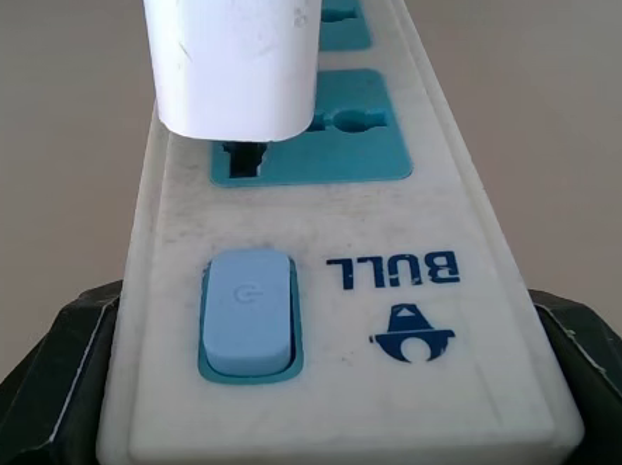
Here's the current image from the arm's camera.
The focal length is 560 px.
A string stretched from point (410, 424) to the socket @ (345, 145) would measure 47 millimeters.
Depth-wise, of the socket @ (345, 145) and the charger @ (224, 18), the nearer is the charger.
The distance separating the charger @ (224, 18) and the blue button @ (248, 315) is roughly 36 millimeters.
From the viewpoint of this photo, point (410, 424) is 63 millimeters away.
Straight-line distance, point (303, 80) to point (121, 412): 49 millimeters.
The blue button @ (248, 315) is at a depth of 68 millimeters.
